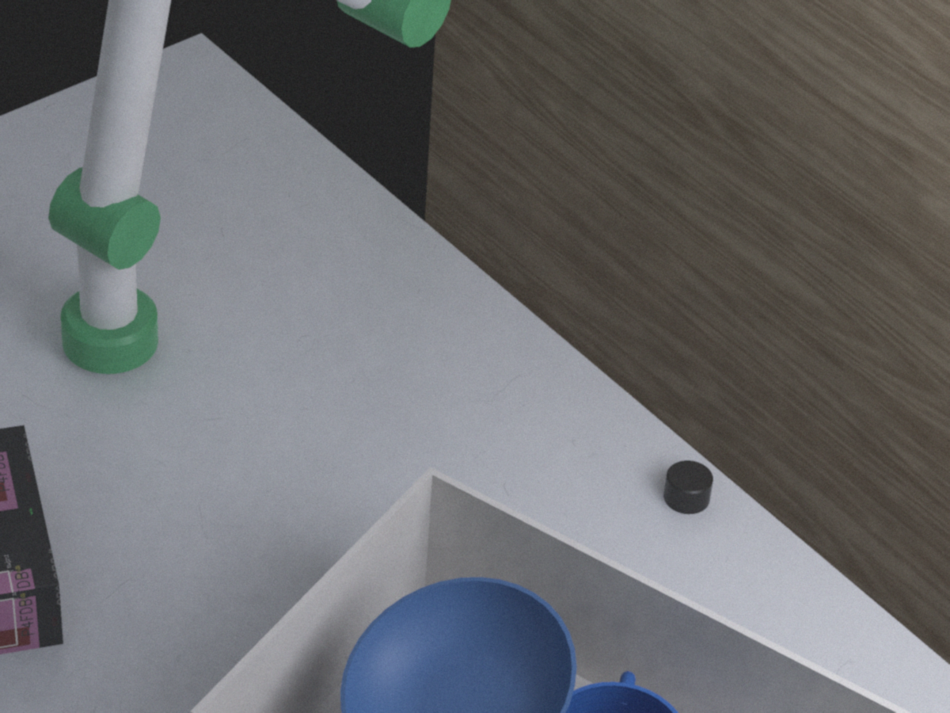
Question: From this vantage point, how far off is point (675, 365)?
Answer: 2.50 m

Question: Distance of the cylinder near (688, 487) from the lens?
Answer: 1.95 m

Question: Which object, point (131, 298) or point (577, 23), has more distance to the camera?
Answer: point (577, 23)

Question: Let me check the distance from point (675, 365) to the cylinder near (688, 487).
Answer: 0.55 m

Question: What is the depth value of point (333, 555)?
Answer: 1.92 m

